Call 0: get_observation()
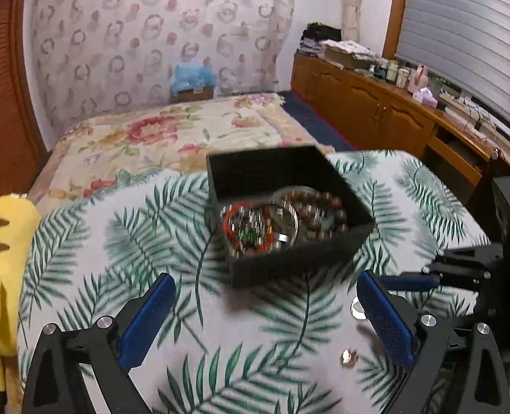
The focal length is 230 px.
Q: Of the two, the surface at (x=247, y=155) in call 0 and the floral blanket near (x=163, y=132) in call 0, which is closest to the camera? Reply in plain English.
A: The surface at (x=247, y=155) in call 0, by the look of it.
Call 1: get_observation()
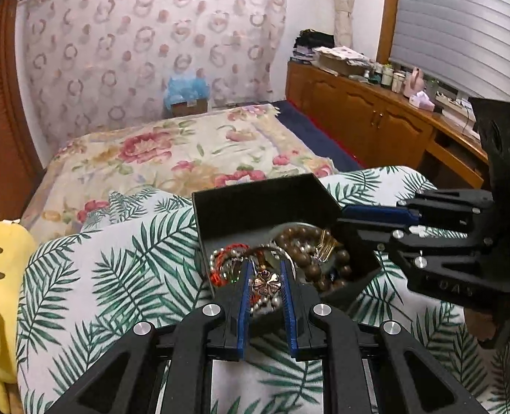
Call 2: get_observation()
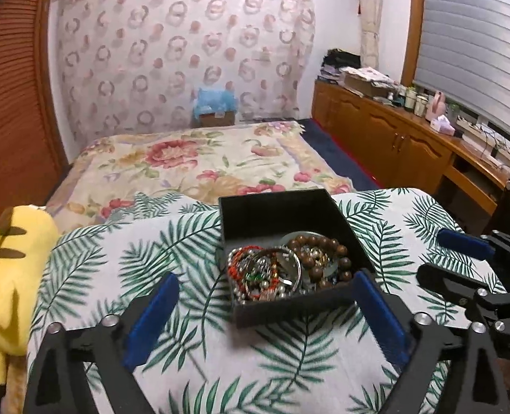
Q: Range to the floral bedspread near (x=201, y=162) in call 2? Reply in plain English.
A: 988 millimeters from the camera.
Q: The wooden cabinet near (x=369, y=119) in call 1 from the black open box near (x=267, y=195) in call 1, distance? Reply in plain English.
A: Best guess: 1412 millimeters.
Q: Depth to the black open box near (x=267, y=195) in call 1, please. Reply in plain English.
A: That's 230 millimeters.
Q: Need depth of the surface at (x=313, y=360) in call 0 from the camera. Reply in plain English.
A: Looks like 146 millimeters.
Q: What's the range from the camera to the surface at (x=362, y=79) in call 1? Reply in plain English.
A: It's roughly 1332 millimeters from the lens.
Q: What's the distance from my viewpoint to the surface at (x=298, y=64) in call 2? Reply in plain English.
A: 1783 millimeters from the camera.
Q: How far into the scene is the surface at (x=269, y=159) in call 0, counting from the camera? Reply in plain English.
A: Its depth is about 250 millimeters.
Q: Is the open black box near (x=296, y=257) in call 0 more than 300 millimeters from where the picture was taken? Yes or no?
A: no
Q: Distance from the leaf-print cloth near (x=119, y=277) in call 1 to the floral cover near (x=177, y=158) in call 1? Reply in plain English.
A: Just about 758 millimeters.
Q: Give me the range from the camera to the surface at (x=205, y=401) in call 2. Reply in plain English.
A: Roughly 133 millimeters from the viewpoint.
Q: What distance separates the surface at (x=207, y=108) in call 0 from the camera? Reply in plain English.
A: Somewhere near 1146 millimeters.
